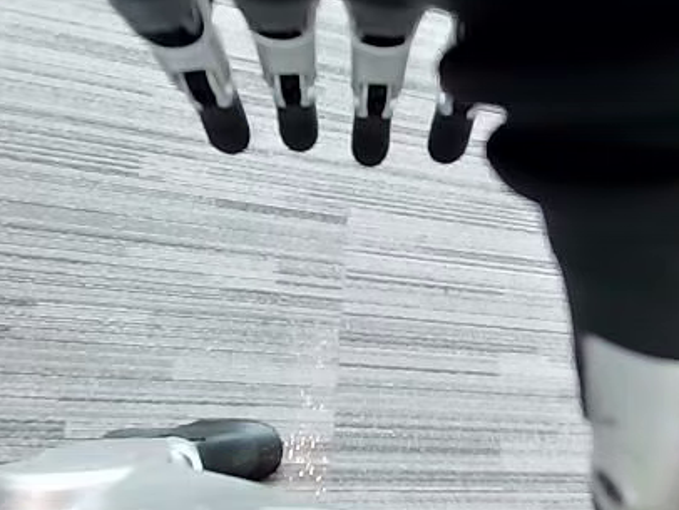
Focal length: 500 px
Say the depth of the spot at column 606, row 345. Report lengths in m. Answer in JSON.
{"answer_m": 0.074}
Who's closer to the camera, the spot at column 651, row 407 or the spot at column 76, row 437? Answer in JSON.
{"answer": "spot at column 651, row 407"}
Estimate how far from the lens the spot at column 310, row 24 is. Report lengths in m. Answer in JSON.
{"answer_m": 0.145}
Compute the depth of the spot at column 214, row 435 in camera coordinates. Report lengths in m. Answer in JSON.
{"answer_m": 0.487}
